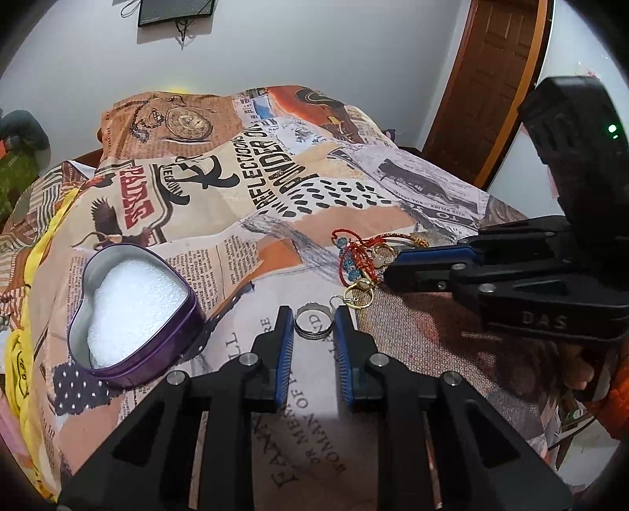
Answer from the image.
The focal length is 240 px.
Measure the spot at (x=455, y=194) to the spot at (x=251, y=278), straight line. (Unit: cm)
34.2 cm.
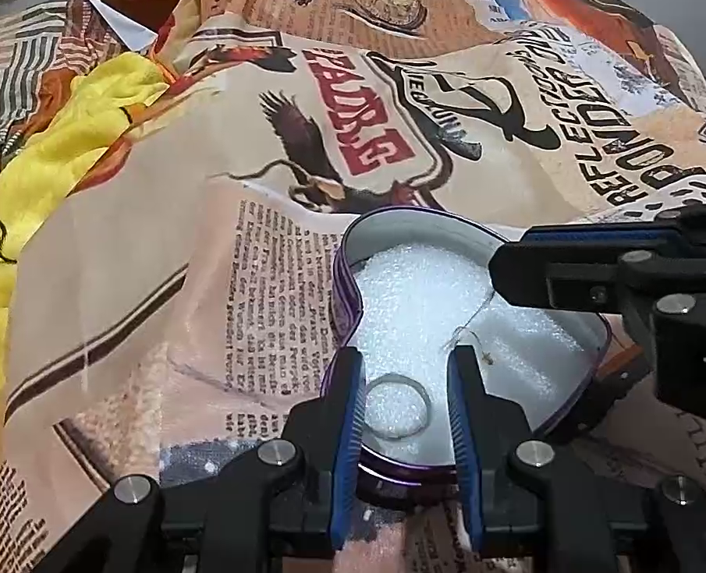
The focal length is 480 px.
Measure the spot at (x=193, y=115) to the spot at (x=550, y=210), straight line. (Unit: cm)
20.2 cm.
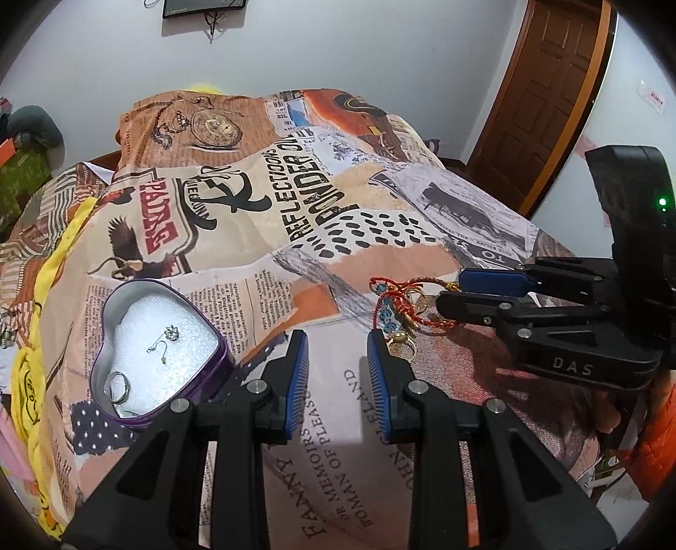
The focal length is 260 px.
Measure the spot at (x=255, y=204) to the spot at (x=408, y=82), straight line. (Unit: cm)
164.3 cm.
